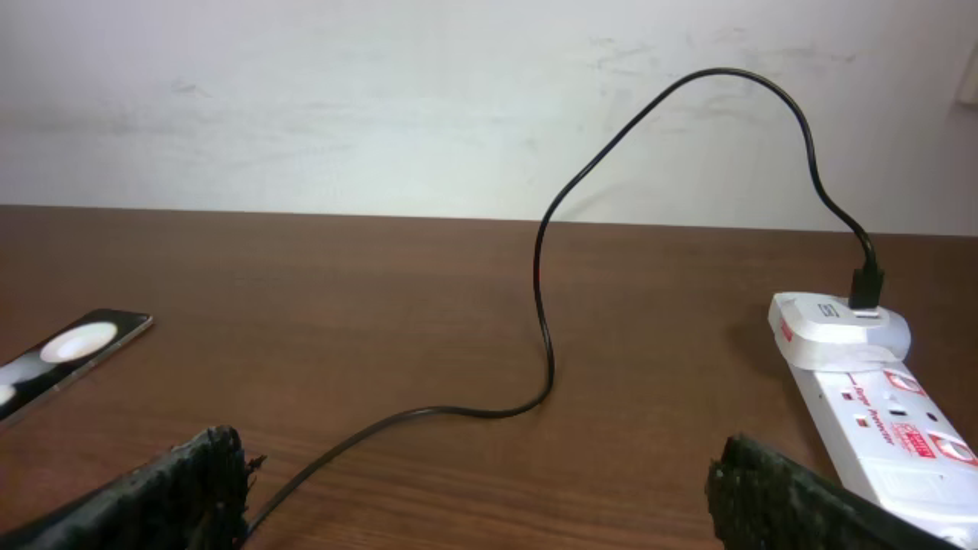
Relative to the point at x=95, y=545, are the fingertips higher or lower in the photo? higher
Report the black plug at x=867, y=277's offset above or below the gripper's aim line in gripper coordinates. down: 60mm
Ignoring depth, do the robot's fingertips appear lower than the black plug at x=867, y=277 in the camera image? yes
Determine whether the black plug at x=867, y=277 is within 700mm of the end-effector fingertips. yes
